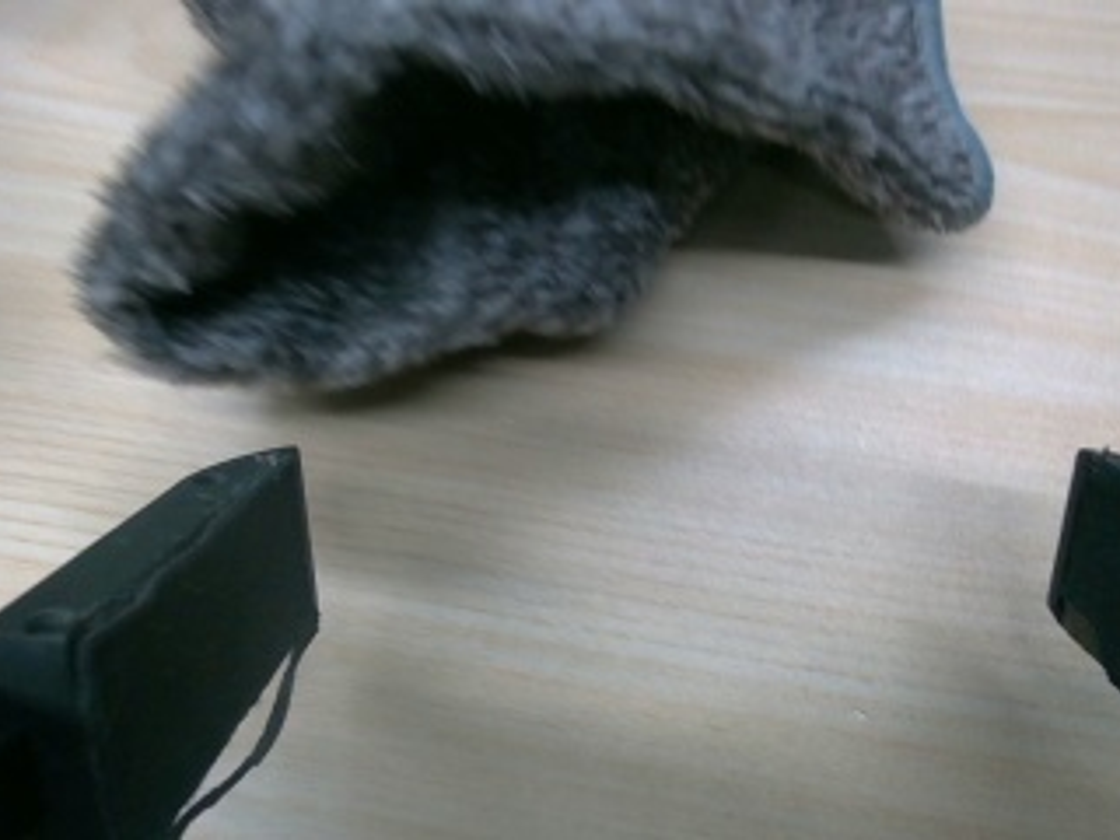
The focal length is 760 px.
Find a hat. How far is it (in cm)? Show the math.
Location: (537, 194)
Endpoints: (103, 196), (988, 196)
Apparent size = 988 − 103 = 885 px
Real size ≈ 12.1 cm
Depth = focal length × real size / apparent size = 760 × 12.1 / 885 = 10.4 cm
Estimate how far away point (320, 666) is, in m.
0.104
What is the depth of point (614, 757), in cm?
9.8
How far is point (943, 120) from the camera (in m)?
0.119
